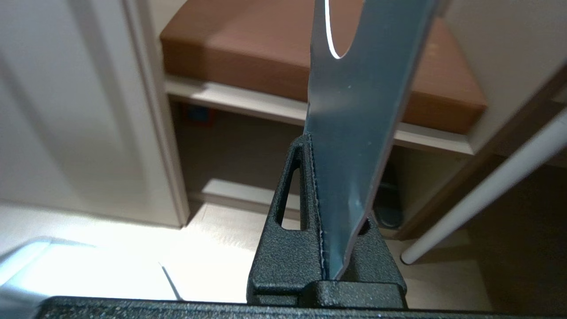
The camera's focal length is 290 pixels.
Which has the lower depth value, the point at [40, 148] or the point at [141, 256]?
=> Going with the point at [40, 148].
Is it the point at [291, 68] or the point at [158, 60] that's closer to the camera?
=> The point at [158, 60], by the look of it.
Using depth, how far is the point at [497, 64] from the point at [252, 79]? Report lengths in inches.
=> About 19.8 inches, straight-line.
